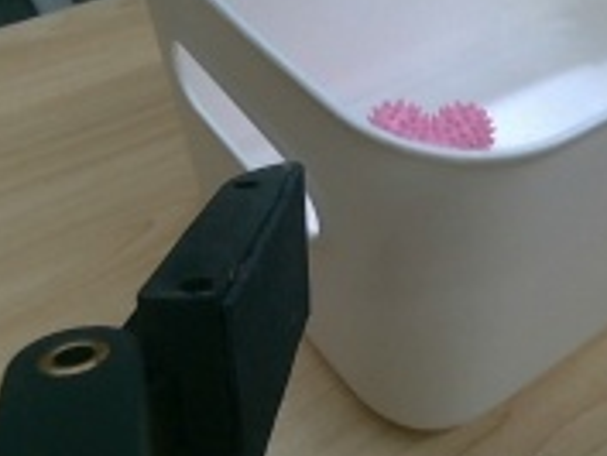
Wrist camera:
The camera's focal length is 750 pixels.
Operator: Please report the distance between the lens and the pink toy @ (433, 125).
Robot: 31.7 cm
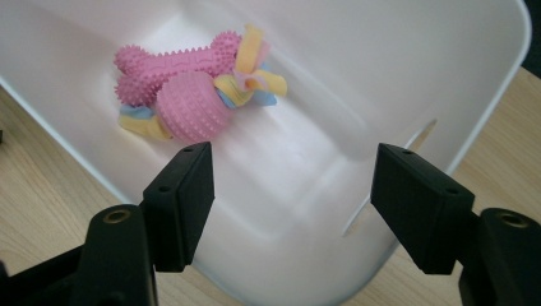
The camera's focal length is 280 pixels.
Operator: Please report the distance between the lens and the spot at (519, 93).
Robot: 28.2 cm
